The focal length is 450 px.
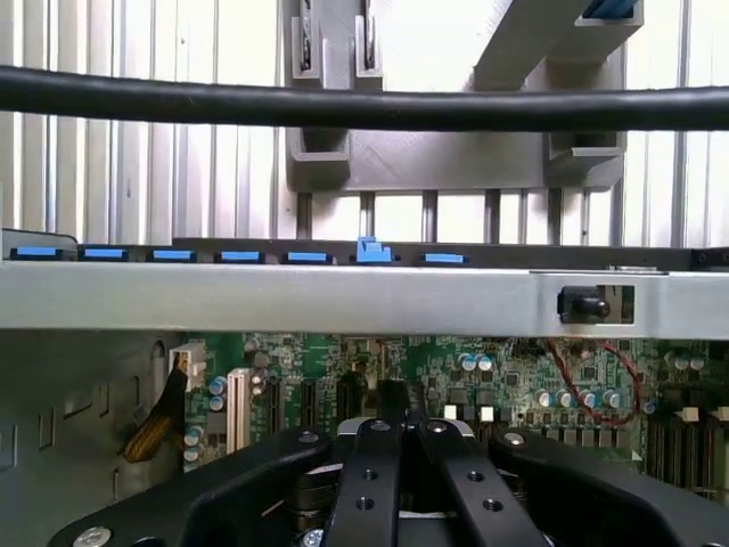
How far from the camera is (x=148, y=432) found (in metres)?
0.196

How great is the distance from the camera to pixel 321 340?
26.4 cm

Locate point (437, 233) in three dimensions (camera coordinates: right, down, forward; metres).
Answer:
(0.047, -0.029, 0.283)

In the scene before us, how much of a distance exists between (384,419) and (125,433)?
0.524 ft

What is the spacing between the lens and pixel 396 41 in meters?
0.274

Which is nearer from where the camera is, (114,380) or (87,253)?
(87,253)

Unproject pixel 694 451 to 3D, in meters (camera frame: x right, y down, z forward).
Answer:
(0.195, 0.102, 0.262)

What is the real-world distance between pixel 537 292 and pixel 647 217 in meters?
0.225

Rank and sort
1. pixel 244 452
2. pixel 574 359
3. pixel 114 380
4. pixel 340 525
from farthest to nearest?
1. pixel 574 359
2. pixel 114 380
3. pixel 244 452
4. pixel 340 525

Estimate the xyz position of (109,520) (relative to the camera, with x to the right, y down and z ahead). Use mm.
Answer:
(-43, 41, 75)

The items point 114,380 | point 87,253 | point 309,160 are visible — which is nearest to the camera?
point 87,253

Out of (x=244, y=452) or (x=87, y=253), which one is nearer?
(x=244, y=452)

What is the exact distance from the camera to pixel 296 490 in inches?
3.93

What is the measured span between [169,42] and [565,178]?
0.262 meters

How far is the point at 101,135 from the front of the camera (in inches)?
11.02

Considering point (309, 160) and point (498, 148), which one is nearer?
point (309, 160)

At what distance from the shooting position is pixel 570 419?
264 millimetres

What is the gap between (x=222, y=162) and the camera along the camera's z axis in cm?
28.2

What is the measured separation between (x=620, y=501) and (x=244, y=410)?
0.210 meters

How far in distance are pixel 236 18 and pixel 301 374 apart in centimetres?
22.4

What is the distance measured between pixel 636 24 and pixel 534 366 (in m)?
0.194

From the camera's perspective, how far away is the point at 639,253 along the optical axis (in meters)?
0.264

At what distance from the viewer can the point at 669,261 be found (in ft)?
0.865
